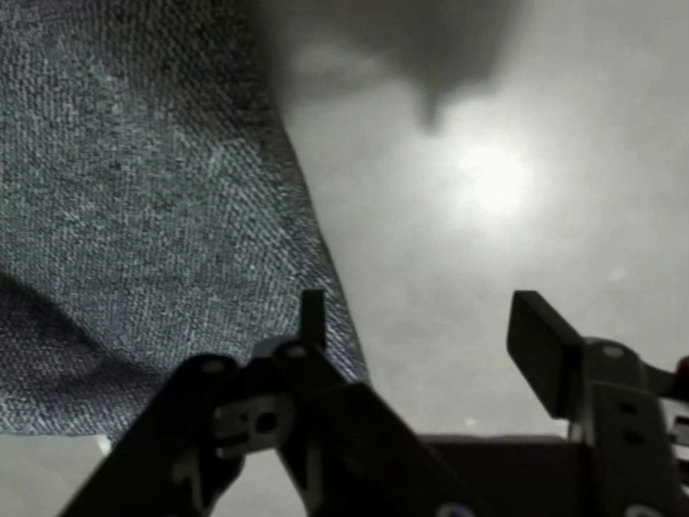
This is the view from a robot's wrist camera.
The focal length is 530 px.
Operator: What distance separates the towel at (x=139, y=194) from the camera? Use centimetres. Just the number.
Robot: 25.6
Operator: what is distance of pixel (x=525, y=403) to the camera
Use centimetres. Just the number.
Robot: 33.7
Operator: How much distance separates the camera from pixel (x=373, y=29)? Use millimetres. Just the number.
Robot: 234
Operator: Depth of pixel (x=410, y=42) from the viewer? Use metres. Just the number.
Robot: 0.236
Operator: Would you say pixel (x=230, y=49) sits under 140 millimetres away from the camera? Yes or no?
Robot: no
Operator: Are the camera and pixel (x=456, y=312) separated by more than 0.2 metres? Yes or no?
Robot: yes
